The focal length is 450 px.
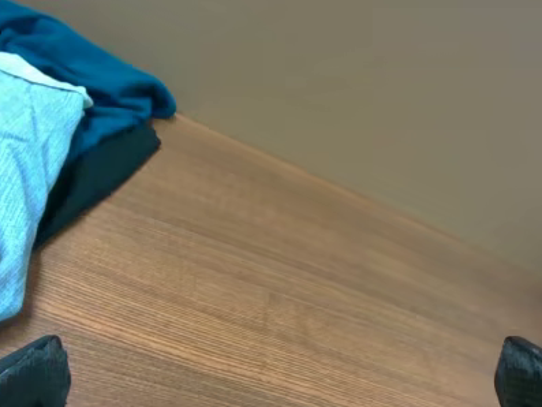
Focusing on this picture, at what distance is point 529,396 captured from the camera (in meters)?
0.082

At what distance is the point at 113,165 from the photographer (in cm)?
42.1

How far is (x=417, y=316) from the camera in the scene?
1.527 feet

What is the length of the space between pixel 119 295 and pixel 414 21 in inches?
17.60

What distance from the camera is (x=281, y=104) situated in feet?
1.920

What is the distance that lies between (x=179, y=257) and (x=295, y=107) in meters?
0.296

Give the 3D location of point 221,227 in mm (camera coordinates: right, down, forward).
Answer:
(-48, 23, 435)

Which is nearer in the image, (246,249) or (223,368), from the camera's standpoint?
(223,368)

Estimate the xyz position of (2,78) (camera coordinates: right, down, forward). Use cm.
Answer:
(-23.9, -11.1, 39.9)

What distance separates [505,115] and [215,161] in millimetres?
389

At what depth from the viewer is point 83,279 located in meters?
0.310

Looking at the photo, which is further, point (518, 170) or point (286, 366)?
point (518, 170)

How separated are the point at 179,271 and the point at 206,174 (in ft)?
0.553

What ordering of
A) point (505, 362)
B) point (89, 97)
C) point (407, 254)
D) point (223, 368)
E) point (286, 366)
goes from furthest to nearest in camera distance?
point (407, 254) → point (89, 97) → point (286, 366) → point (223, 368) → point (505, 362)

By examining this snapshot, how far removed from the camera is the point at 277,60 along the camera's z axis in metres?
0.554

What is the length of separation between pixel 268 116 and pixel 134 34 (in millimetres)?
193

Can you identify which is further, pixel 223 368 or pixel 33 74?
pixel 33 74

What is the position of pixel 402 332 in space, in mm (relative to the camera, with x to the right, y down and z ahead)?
(129, 127, 431)

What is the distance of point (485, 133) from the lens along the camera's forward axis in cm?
59.5

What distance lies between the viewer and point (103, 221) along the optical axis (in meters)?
0.367

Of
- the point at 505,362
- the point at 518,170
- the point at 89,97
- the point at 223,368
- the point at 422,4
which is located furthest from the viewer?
the point at 518,170

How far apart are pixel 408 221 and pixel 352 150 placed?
147mm

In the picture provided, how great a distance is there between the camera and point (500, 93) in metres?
0.564
